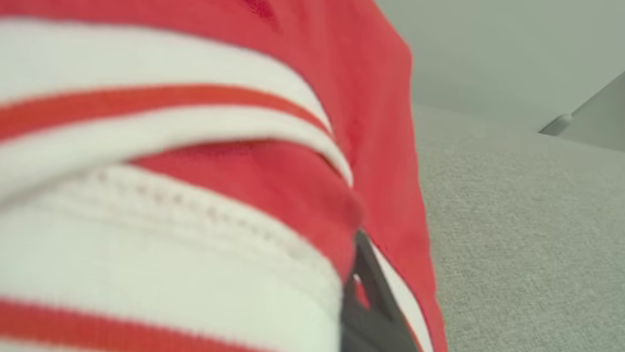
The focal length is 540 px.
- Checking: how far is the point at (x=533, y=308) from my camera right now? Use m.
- approx. 0.272 m
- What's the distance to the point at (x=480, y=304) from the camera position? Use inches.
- approx. 9.8 in
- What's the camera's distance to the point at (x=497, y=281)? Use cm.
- approx. 27.3 cm
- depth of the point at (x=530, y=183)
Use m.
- approx. 0.390 m
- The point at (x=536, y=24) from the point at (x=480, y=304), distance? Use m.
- approx. 0.589 m
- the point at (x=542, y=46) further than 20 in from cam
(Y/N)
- Y
